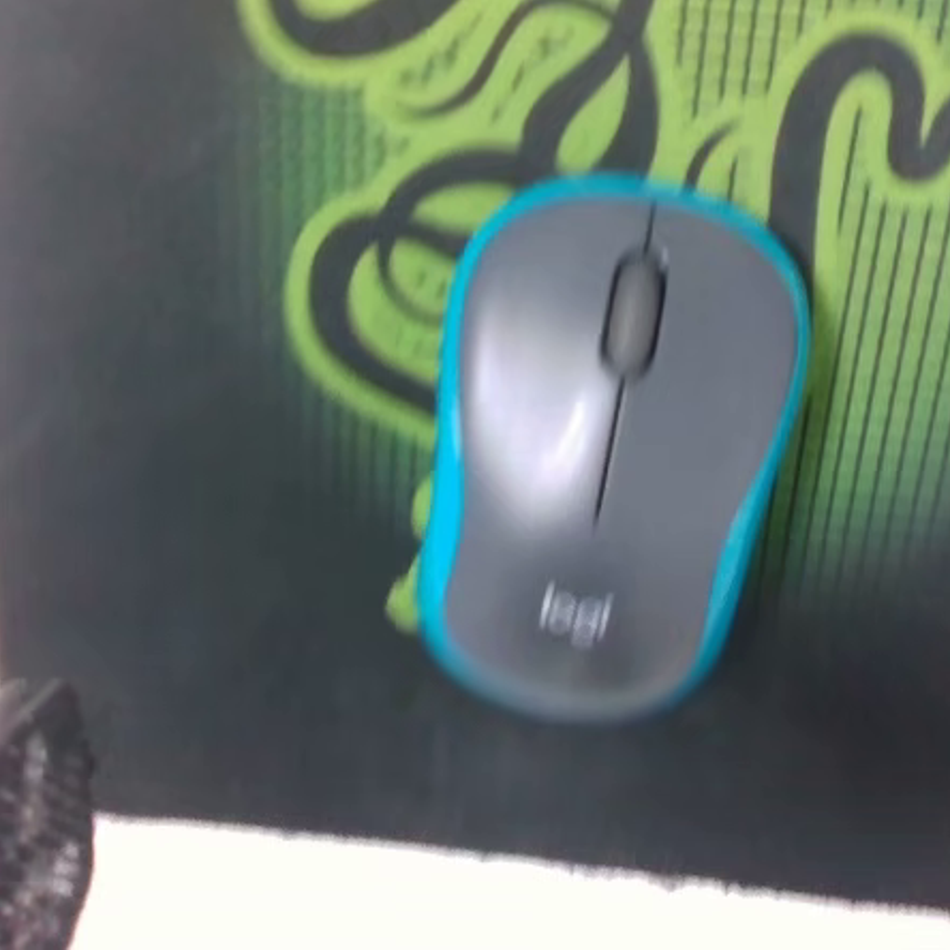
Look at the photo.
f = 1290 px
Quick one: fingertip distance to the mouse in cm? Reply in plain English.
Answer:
The straight-line distance between the gripper tips and the mouse is 9.0 centimeters.
